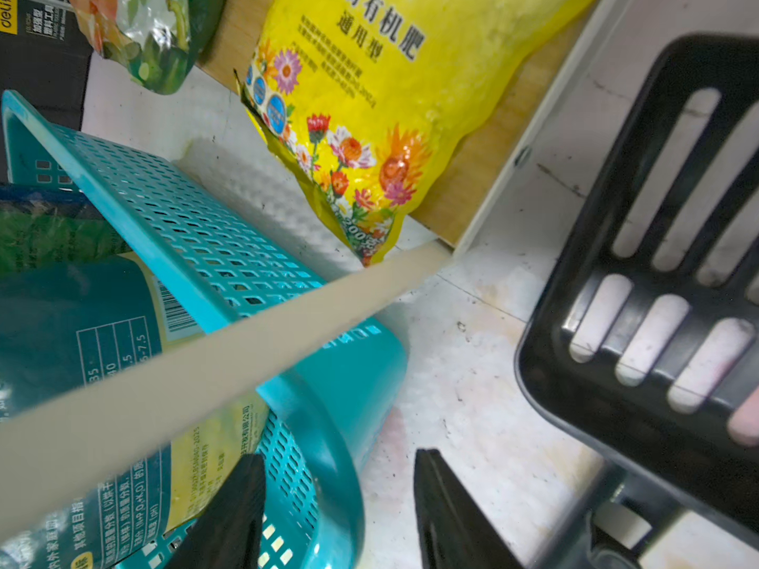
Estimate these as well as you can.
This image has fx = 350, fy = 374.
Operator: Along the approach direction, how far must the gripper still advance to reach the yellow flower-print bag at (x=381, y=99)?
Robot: 6.6 centimeters
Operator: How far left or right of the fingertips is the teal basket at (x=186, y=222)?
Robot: left: 8.8 centimeters
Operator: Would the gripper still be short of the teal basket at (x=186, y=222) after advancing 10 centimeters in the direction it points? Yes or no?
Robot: yes
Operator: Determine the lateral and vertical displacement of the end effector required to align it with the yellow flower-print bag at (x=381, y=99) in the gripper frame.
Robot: right: 1.4 centimeters, up: 8.3 centimeters
